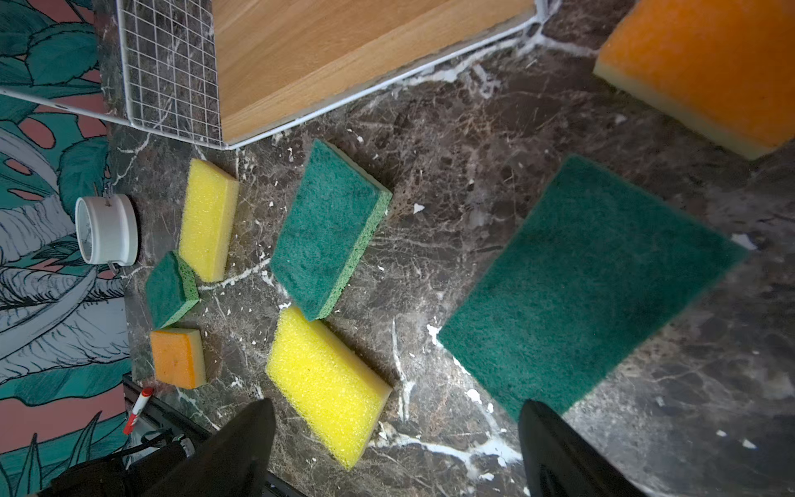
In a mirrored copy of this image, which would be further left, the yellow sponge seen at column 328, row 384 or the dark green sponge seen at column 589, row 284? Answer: the dark green sponge
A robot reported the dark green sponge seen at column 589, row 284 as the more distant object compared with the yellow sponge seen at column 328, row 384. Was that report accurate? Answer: no
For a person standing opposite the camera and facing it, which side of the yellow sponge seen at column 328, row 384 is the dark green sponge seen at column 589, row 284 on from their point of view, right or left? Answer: left
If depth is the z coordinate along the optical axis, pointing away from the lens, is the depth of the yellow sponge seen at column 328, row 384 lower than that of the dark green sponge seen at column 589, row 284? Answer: no
